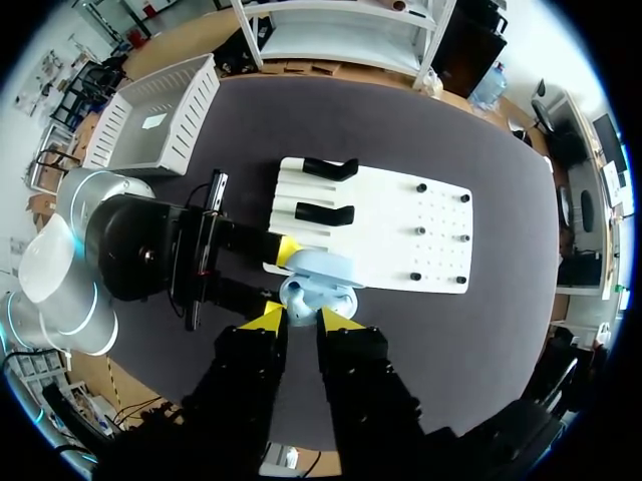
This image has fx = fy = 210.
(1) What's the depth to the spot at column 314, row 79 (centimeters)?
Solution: 31.1 cm
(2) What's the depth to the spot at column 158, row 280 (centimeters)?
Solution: 12.5 cm
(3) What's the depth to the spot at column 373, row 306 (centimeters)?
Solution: 25.8 cm
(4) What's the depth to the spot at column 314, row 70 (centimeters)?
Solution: 115.6 cm
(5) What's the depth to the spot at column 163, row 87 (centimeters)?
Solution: 31.1 cm
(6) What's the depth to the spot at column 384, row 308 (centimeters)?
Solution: 25.7 cm
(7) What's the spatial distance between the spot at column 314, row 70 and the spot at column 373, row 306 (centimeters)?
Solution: 152.5 cm
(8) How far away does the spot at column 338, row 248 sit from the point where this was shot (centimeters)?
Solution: 26.5 cm
